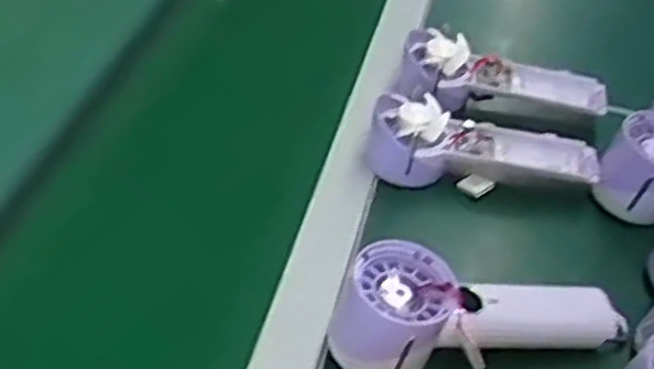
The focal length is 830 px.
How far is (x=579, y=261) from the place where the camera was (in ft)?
2.078

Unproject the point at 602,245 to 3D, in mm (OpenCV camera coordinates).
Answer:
(209, 46, 626)

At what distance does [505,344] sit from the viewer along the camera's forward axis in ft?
1.681

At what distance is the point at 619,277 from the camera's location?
0.628 metres

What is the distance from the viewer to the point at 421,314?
0.476m

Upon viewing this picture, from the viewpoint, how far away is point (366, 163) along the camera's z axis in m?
0.620

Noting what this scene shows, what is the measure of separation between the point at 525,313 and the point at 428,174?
0.151 meters

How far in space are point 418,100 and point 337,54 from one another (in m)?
0.072

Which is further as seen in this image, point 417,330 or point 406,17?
point 406,17

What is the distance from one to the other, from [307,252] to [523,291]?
0.550 feet

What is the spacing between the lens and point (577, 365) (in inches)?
20.54

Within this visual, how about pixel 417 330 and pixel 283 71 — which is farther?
pixel 283 71

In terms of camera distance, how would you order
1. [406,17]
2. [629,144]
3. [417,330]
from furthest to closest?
1. [406,17]
2. [629,144]
3. [417,330]

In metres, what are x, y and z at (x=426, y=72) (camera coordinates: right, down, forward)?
(0.081, -0.091, 0.671)

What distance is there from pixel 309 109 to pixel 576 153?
0.693ft

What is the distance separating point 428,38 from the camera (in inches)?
27.32

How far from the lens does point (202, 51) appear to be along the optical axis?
71.5cm

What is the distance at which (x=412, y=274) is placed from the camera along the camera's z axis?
50.3 centimetres

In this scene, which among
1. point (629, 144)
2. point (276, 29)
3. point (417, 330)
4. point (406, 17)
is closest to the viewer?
point (417, 330)

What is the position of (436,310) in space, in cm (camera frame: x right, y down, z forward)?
(6.3, 7.3, 48.0)

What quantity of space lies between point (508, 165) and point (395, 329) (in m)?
0.208

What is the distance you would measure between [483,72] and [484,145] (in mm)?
104

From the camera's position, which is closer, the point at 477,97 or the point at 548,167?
the point at 548,167
